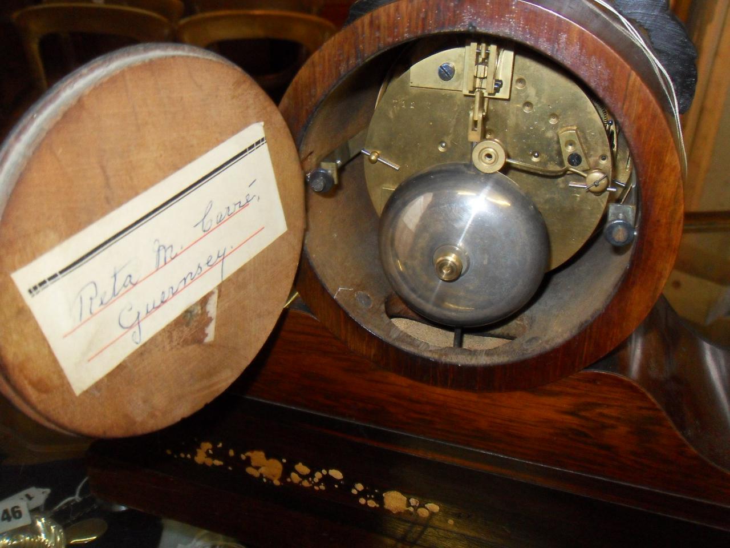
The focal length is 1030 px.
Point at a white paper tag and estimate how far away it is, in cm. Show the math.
Location: (153, 258)
Edge pixels: (47, 339), (271, 164)
Apparent size = sqrt((271 - 47)^2 + (339 - 164)^2) = 284 px
Physical size: about 8.1 cm
Depth = focal length * physical size / apparent size = 1030 * 8.1 / 284 = 29.4 cm
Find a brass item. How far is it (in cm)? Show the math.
Location: (508, 125)
Edge pixels: (377, 105), (622, 175)
Apparent size = sqrt((622 - 377)^2 + (175 - 105)^2) = 255 px
Physical size: about 8.8 cm
Depth = focal length * physical size / apparent size = 1030 * 8.8 / 255 = 35.5 cm
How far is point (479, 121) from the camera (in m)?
0.344
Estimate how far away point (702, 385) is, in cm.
39.2
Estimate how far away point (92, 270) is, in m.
0.280
